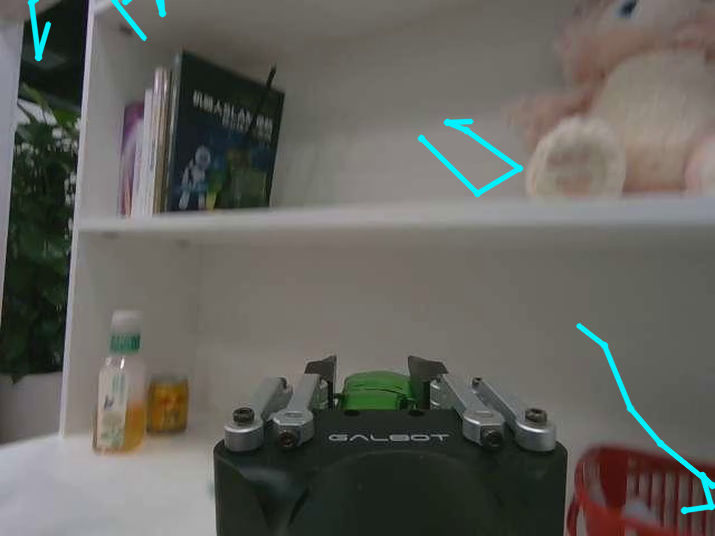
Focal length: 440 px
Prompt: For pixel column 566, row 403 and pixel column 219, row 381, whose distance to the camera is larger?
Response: pixel column 219, row 381

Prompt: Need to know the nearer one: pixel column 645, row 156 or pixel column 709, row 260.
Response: pixel column 645, row 156

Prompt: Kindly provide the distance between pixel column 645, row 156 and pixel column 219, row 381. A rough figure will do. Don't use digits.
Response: thirty inches

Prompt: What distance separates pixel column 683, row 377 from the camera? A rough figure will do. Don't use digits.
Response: eighteen inches

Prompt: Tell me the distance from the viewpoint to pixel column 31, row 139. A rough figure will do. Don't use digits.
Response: ninety-three inches

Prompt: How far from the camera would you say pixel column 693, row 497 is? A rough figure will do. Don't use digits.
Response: seventeen inches

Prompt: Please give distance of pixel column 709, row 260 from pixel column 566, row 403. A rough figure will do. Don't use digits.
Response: eight inches

